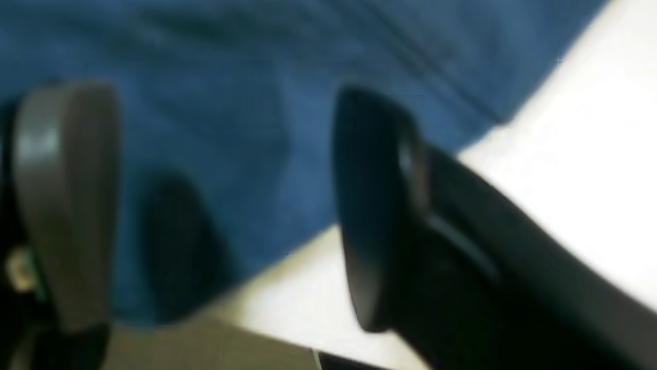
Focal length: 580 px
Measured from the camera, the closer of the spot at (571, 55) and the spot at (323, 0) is the spot at (323, 0).
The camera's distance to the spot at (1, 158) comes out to 8 cm.
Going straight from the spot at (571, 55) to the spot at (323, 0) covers 6 cm.
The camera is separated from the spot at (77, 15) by 12 cm.
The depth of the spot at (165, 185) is 13 cm.
